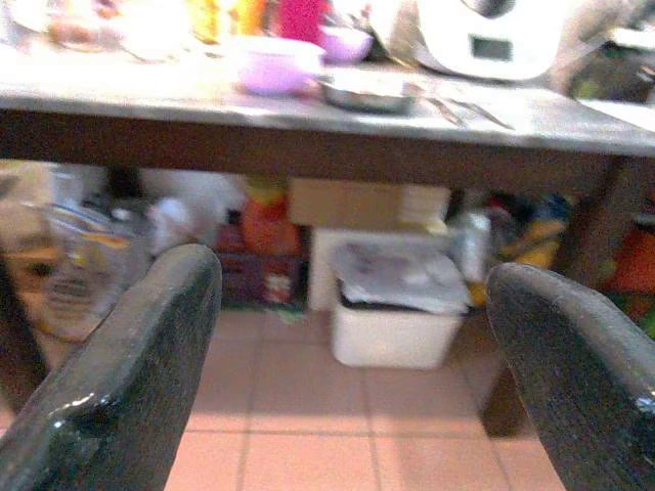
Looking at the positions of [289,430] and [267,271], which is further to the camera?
[267,271]

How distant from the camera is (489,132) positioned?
543mm

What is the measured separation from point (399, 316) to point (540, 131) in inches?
22.14

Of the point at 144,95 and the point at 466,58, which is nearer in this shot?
the point at 144,95

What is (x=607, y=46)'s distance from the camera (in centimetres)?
97.4

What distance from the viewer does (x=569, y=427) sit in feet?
0.24

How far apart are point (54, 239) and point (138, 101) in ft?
2.23

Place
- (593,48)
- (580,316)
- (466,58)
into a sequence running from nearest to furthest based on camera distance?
(580,316) → (466,58) → (593,48)

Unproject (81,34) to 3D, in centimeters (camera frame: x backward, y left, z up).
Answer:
(-78.2, 47.7, 40.2)

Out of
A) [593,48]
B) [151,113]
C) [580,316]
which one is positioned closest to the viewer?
[580,316]

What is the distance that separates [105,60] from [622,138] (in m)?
0.83

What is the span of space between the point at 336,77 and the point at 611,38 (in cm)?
71.9

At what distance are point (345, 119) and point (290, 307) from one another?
0.83m

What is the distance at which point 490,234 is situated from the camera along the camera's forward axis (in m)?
1.07

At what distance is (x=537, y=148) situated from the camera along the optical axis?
0.57m

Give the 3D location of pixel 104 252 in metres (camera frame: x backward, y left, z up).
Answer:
(-1.019, 0.562, -0.016)

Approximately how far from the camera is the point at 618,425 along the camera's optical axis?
0.197ft

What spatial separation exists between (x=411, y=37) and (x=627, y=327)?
114.5 centimetres

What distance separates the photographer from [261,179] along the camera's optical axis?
108.8 centimetres

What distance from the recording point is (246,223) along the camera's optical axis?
45.31 inches

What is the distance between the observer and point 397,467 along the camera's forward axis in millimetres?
896

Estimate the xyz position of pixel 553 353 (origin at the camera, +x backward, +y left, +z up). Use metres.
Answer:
(-0.076, -0.041, -0.020)

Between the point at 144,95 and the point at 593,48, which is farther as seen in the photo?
the point at 593,48
